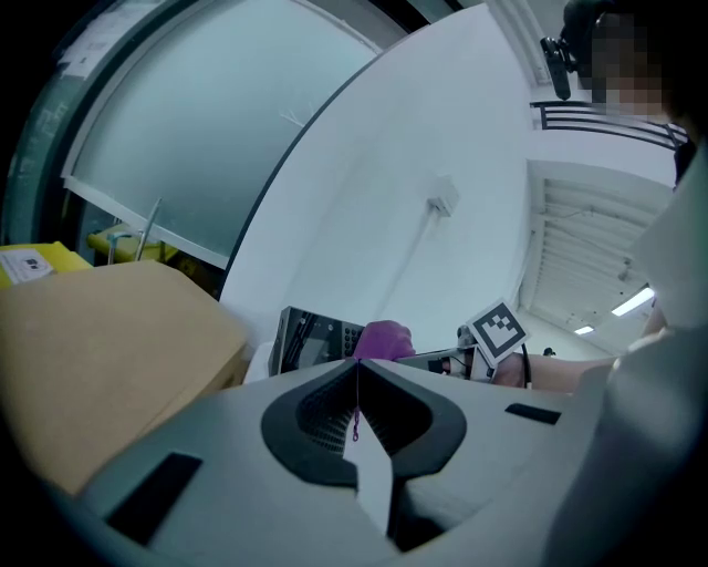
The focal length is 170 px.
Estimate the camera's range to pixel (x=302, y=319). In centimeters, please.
Roughly 22.5 cm.
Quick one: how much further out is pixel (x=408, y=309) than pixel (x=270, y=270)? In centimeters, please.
Roughly 23.8 cm.
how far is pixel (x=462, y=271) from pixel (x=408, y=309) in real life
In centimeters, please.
Roughly 31.6 cm.
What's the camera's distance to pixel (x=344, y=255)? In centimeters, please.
Roughly 33.5 cm.
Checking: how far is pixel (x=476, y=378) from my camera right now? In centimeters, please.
Roughly 16.0 cm.
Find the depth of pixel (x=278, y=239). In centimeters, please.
Roughly 24.8 cm.
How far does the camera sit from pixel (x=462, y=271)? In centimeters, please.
Roughly 60.3 cm.
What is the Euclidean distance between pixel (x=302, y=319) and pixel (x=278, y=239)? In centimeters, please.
Roughly 13.2 cm.
